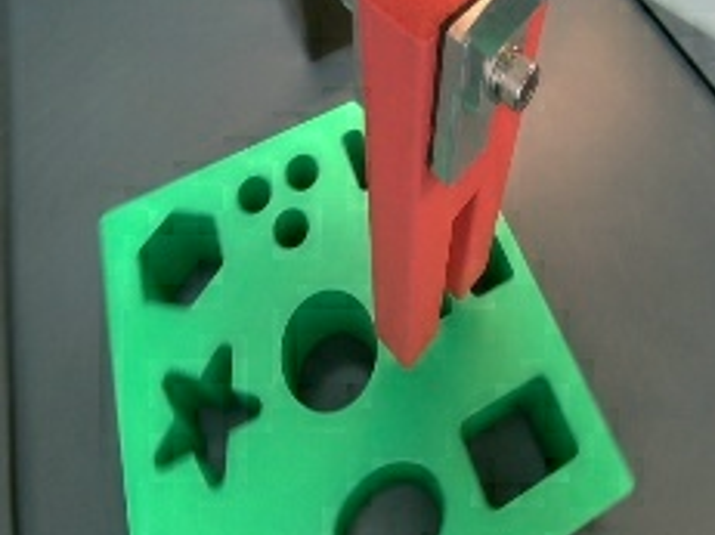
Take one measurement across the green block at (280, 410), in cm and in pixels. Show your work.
Actual size ≈ 22.9 cm
Endpoints: (124, 480), (539, 294)
Size in pixels = √((539 − 124)² + (480 − 294)²) = 455 px
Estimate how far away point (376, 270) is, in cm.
19.4
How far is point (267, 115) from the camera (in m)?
0.394
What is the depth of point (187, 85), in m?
0.410
